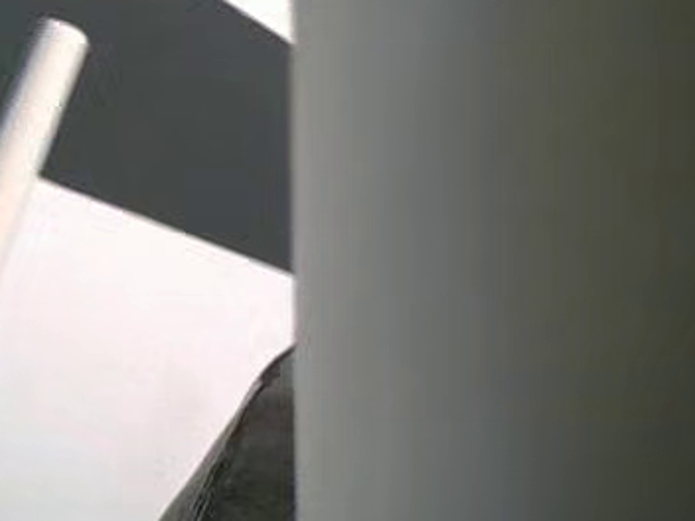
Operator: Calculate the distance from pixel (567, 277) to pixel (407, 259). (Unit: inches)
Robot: 0.5 inches
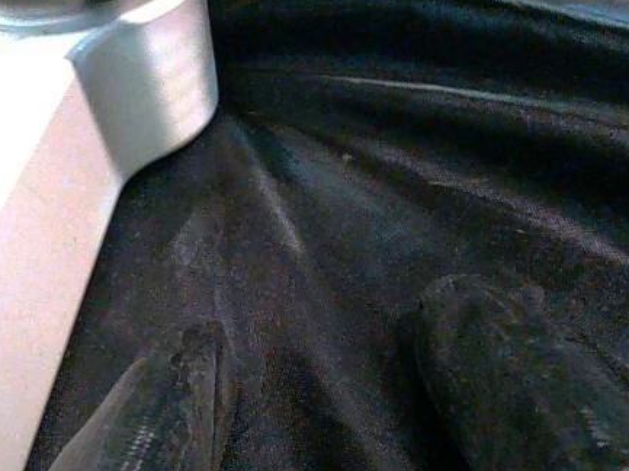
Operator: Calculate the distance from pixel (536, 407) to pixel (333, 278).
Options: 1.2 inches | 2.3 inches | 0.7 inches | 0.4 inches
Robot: 2.3 inches
